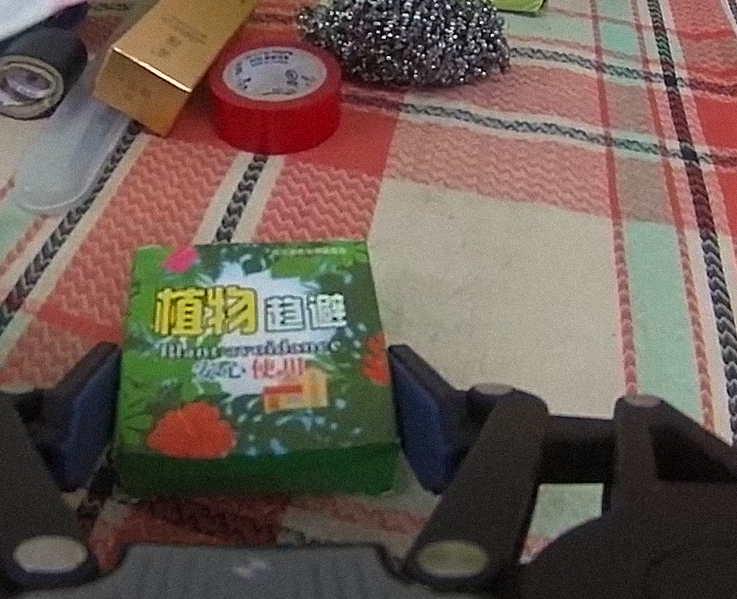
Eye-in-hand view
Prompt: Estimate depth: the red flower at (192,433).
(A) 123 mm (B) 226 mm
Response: (A)

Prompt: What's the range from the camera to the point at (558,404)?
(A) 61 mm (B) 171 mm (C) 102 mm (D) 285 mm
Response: (B)

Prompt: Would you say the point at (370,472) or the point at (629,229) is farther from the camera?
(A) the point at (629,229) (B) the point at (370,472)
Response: (A)

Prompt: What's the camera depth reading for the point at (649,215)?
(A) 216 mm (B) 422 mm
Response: (A)

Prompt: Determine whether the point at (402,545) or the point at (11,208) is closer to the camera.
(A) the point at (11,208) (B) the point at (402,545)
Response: (B)

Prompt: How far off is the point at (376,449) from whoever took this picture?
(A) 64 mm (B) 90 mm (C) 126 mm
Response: (C)

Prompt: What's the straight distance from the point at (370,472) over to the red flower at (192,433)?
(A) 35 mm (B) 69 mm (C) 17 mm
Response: (A)

